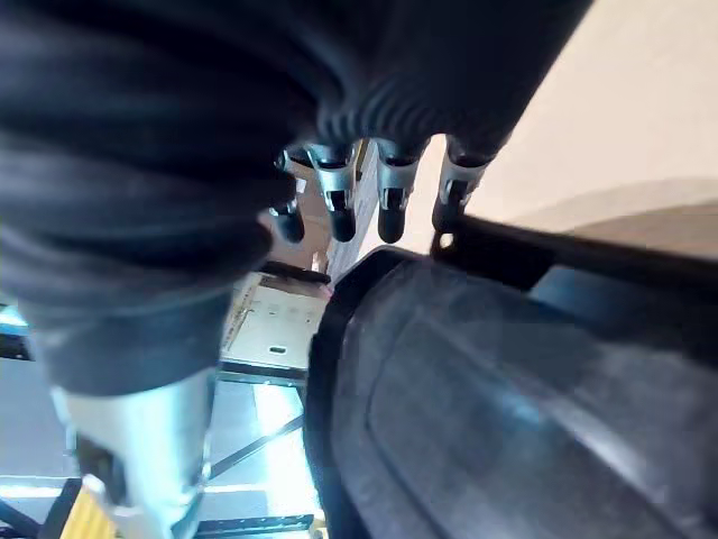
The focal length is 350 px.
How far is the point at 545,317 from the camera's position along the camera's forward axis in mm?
119

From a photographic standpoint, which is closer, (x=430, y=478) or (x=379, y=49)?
(x=379, y=49)

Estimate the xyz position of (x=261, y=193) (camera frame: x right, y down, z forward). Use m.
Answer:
(-0.014, -0.016, 0.061)

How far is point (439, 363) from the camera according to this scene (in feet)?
0.45

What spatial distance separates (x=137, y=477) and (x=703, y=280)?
0.541ft

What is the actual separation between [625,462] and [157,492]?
12.4 cm

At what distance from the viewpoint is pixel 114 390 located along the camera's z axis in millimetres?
74

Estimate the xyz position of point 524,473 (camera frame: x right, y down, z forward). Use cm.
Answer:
(5.8, 5.9, 11.4)

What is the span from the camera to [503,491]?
11.3cm

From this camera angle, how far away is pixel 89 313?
58 millimetres

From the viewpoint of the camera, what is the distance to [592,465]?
0.316 feet

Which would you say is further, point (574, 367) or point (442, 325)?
point (442, 325)

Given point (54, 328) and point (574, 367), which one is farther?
point (574, 367)

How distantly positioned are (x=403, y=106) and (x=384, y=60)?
0.01 m

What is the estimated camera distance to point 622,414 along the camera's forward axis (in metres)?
0.10

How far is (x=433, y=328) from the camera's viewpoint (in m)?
0.14

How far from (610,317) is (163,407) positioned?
12.8 centimetres
